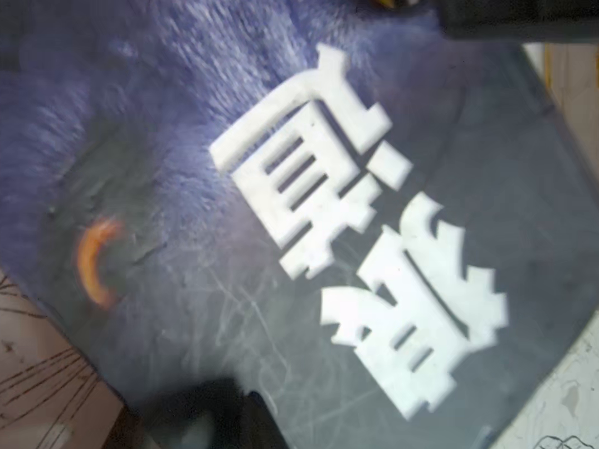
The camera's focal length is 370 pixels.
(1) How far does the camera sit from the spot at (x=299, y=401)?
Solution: It's about 0.10 m away.
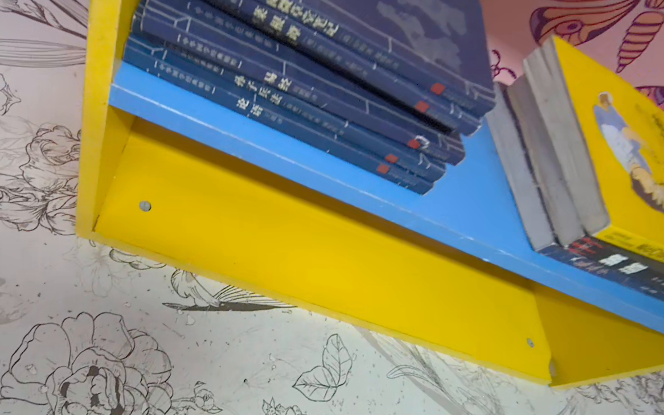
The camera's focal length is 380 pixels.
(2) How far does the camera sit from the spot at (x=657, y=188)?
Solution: It's about 0.32 m away.
